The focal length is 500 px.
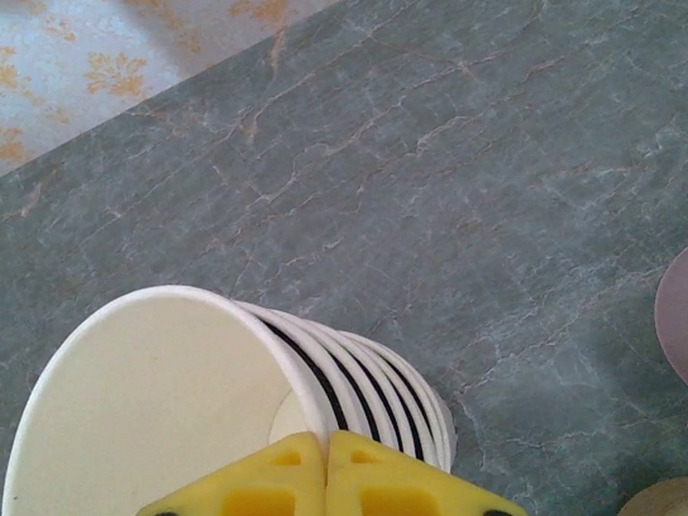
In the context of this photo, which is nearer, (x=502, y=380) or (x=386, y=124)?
(x=502, y=380)

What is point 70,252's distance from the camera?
425 millimetres

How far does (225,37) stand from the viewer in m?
0.41

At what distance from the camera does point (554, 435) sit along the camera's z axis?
0.27 m

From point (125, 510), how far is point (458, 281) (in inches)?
8.92

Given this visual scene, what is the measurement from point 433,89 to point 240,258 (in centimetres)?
18.5

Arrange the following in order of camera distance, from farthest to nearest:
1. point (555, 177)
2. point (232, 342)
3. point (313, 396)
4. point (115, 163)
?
point (115, 163)
point (555, 177)
point (232, 342)
point (313, 396)

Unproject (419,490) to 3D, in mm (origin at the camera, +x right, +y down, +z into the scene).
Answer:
(11, 33, 70)

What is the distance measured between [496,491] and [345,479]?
235 millimetres

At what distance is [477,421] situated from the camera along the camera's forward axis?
28.2cm

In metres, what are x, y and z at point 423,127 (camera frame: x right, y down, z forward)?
(0.055, -0.091, 0.349)

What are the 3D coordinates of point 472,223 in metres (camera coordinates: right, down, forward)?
(0.081, -0.022, 0.317)

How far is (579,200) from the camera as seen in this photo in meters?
0.30

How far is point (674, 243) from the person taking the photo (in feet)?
0.91

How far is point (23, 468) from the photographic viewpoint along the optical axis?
0.385 feet

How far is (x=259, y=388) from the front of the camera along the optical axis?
6.29 inches

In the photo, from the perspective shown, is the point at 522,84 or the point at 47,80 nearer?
the point at 522,84

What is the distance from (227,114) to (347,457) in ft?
1.24

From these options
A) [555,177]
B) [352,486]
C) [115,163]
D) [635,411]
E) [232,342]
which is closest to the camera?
[352,486]

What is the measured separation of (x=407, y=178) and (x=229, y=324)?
0.757ft

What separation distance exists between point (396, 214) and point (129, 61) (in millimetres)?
264

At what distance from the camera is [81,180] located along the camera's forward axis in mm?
447

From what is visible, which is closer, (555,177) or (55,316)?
(555,177)
